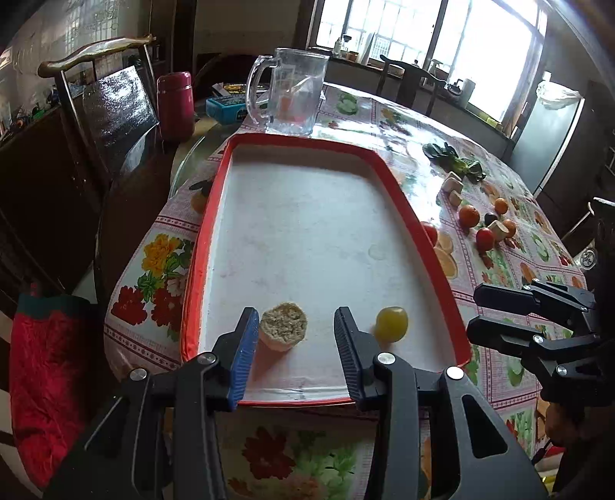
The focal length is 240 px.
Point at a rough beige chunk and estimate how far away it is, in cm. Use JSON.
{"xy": [283, 327], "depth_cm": 12.8}
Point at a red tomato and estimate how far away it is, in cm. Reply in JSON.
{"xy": [485, 240], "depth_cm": 25.4}
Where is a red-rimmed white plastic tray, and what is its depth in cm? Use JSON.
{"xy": [310, 223], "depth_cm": 23.6}
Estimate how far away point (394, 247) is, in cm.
23.6
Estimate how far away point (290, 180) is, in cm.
27.6
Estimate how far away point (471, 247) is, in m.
0.266
